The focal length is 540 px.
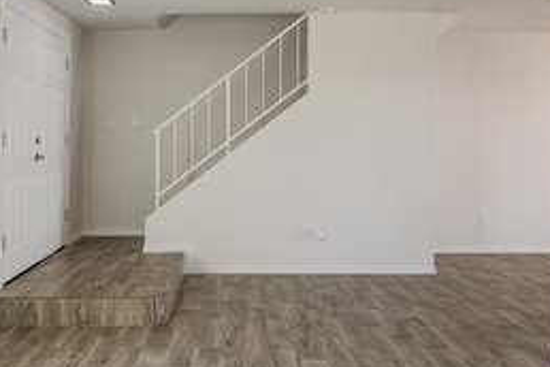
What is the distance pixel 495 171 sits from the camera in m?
6.32

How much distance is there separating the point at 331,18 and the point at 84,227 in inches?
144

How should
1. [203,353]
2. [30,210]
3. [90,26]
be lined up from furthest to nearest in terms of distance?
[90,26]
[30,210]
[203,353]

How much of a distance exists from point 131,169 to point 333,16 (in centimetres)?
292

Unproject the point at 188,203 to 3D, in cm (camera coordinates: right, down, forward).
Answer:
(-85, 17, 515)

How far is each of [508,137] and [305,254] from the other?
2.81 m

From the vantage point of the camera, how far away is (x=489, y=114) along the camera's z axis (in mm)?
6262

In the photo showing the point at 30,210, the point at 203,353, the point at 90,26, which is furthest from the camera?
the point at 90,26

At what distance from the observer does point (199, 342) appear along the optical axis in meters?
3.51

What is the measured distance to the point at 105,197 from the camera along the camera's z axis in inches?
247

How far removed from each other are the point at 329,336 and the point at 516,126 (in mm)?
3871

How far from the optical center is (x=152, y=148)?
6268mm

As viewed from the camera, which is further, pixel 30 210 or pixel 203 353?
pixel 30 210

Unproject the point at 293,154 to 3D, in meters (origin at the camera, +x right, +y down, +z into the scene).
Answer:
(0.14, -0.30, 5.17)

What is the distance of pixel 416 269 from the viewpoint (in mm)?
5376

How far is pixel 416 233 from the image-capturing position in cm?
535

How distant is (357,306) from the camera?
4.39 metres

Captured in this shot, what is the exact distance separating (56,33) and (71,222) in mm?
2061

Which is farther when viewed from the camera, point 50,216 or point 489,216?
point 489,216

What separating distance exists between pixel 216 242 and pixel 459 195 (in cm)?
290

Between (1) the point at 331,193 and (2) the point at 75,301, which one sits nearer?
(2) the point at 75,301

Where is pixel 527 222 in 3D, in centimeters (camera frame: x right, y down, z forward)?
(281, 40, 641)

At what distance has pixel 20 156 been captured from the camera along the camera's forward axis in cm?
434
